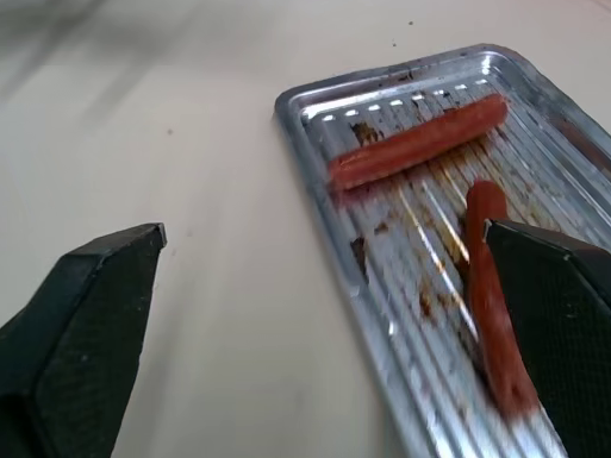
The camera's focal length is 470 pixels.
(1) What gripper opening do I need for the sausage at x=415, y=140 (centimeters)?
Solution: 1.7 cm
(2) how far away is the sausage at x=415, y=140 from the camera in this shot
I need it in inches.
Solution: 8.4 in
